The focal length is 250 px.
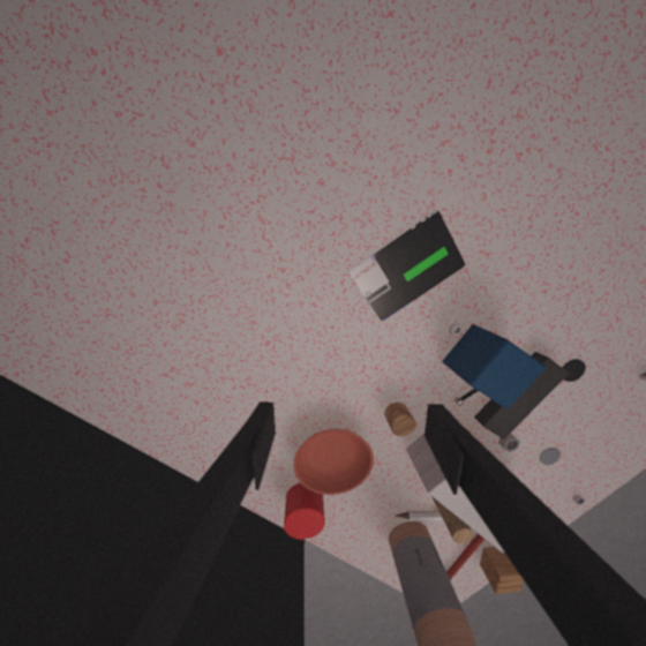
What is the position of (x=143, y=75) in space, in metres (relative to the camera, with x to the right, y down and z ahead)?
(-0.118, -0.163, 0.167)

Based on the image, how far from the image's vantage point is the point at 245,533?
1.903 ft

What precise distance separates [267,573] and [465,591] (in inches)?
16.28

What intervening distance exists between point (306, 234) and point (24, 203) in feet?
0.668

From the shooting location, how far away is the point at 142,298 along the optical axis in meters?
0.207

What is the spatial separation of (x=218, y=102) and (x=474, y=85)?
0.593 feet

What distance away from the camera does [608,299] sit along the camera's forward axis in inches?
9.24

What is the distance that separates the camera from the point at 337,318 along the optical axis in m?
0.223

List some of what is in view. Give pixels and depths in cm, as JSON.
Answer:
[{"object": "card", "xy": [408, 267], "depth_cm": 21.3}, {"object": "bowl", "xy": [333, 462], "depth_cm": 26.2}, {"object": "nut", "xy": [458, 329], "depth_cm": 23.1}, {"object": "cylinder", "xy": [399, 419], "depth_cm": 23.0}, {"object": "block", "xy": [525, 404], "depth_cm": 24.3}, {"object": "bolt", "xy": [465, 397], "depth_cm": 24.8}]

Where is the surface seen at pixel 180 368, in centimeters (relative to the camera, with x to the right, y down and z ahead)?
(-12.7, 4.1, 22.7)

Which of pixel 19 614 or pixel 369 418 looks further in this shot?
pixel 19 614

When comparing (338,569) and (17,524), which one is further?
(338,569)

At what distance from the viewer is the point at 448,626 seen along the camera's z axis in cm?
21.5

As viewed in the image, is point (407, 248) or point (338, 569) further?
point (338, 569)

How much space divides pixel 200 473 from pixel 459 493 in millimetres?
248

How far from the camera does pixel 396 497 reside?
287 mm

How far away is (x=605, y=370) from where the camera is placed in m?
0.257

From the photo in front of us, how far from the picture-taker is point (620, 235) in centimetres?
21.8
